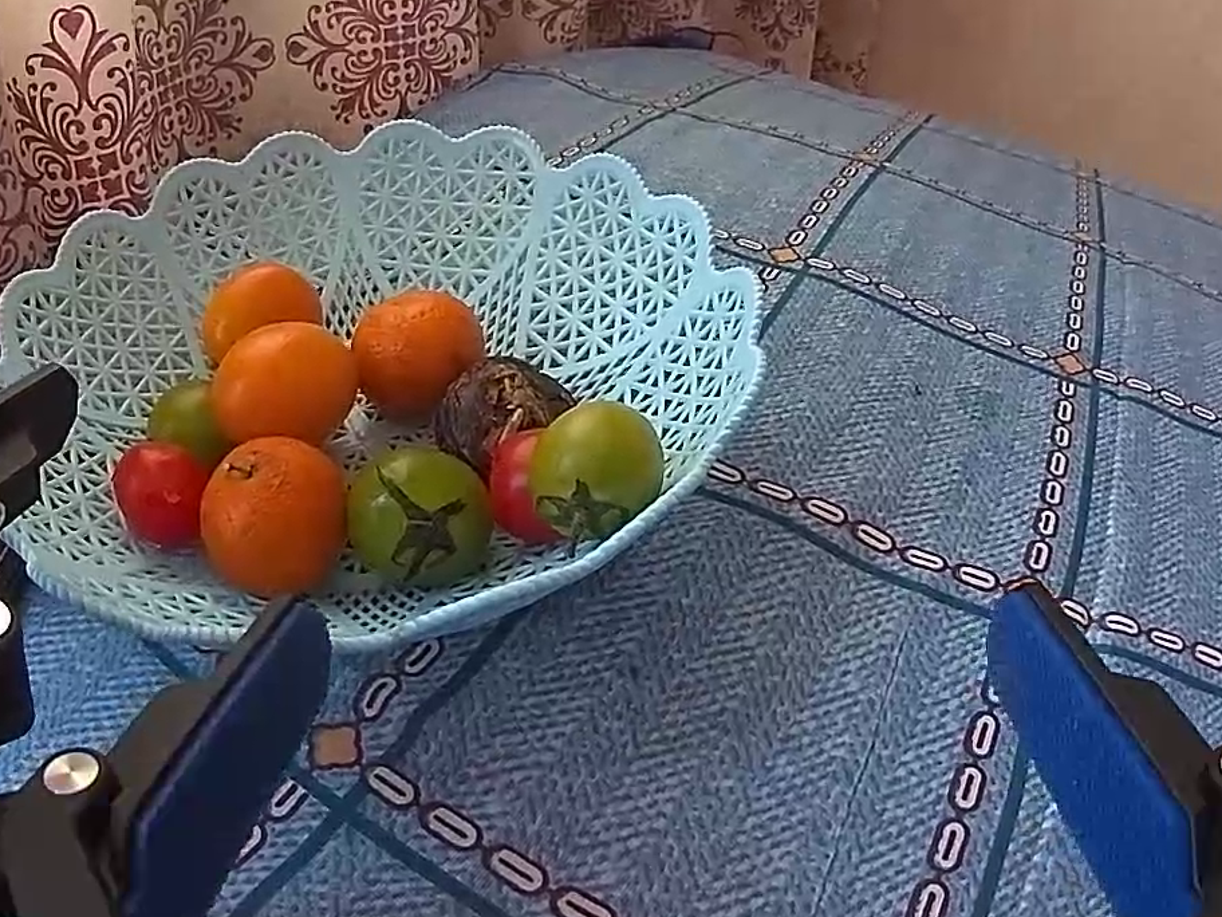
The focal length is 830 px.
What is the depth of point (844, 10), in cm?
105.7
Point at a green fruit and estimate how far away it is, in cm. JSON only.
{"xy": [185, 422], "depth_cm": 19.3}
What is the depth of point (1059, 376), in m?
0.293
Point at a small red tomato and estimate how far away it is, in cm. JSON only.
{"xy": [156, 483], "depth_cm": 17.2}
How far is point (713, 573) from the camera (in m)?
0.205
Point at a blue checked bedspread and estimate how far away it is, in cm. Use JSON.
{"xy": [692, 858], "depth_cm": 14.5}
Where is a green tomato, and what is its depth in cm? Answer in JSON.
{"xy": [416, 507], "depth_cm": 17.3}
